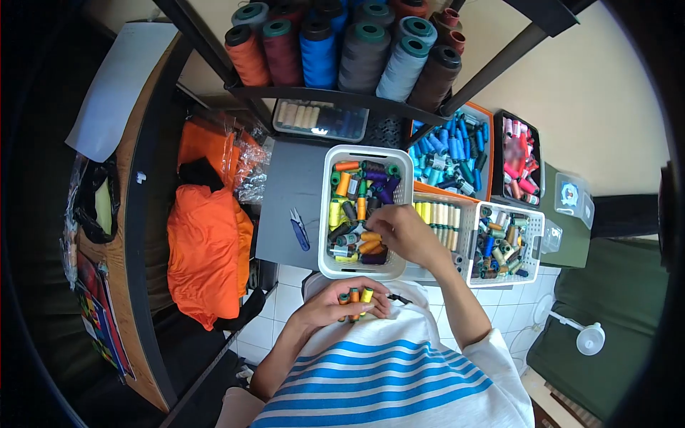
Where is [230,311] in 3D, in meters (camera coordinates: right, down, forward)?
(-0.399, 0.347, 0.673)

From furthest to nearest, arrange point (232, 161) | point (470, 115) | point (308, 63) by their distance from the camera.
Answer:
point (232, 161) → point (470, 115) → point (308, 63)

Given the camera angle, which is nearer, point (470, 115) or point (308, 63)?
point (308, 63)

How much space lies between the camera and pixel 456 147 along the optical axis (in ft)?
1.53

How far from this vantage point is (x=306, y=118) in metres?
0.43

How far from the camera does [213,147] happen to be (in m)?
0.55

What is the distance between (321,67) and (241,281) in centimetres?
71.0

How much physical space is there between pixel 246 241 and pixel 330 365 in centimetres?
58.5

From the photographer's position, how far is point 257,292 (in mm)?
957

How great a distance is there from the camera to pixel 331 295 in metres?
0.35

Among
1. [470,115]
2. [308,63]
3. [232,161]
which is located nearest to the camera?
[308,63]

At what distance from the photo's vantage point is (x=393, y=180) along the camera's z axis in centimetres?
45.7

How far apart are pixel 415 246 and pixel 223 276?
0.62 metres

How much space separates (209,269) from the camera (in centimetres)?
63.7

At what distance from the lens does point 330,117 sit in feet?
1.39

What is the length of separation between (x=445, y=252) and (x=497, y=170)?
320mm

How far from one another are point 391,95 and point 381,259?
1.193 feet

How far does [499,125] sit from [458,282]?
0.42m

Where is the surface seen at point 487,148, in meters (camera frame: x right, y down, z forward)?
(0.390, -0.181, 0.467)

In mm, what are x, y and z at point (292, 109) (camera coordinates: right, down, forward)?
(-103, -228, 425)

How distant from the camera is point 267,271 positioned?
4.113 ft
